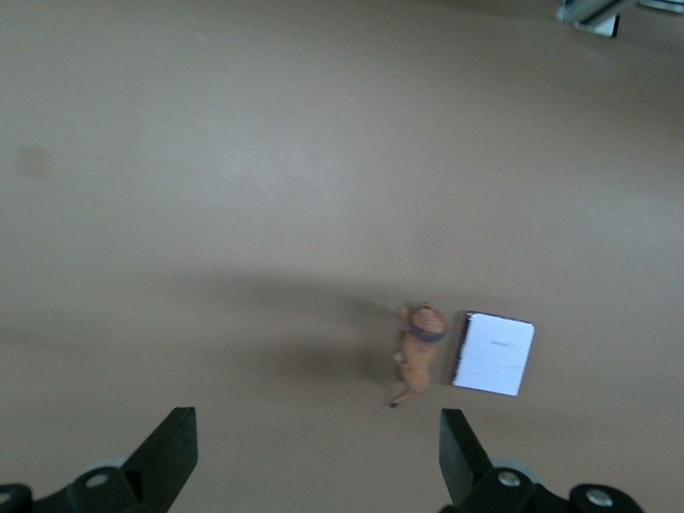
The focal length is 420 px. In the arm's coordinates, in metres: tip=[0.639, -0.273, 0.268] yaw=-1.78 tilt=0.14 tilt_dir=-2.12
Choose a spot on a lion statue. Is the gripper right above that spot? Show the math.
Lion statue: pixel (420, 353)
Where the gripper would land: (302, 286)
Gap right in the picture ≈ 0.114 m
Gap up in the picture ≈ -0.064 m
Picture right, in the arm's axes = (cos(yaw), sin(yaw)) = (cos(-1.78), sin(-1.78)) = (-0.208, -0.978)
Picture up, in the arm's axes = (-sin(yaw), cos(yaw)) = (0.978, -0.208)
Move = gap right × picture right + gap up × picture up = 0.114 × (-0.208, -0.978) + (-0.064) × (0.978, -0.208) = (-0.086, -0.098) m
Target = tip + move = (0.639, -0.273) + (-0.086, -0.098) = (0.553, -0.371) m
Distance to move = √((-0.086)² + (-0.098)²) = 0.130 m
Lined up (within 0.02 m)? 0.130 ≥ 0.02, so no
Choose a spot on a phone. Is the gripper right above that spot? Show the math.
Phone: pixel (493, 354)
Where the gripper would land: (302, 286)
Gap right in the picture ≈ 0.208 m
Gap up in the picture ≈ -0.085 m
Picture right, in the arm's axes = (cos(yaw), sin(yaw)) = (cos(-1.78), sin(-1.78)) = (-0.208, -0.978)
Picture up, in the arm's axes = (-sin(yaw), cos(yaw)) = (0.978, -0.208)
Move = gap right × picture right + gap up × picture up = 0.208 × (-0.208, -0.978) + (-0.085) × (0.978, -0.208) = (-0.126, -0.186) m
Target = tip + move = (0.639, -0.273) + (-0.126, -0.186) = (0.513, -0.459) m
Distance to move = √((-0.126)² + (-0.186)²) = 0.225 m
Lined up (within 0.02 m)? 0.225 ≥ 0.02, so no
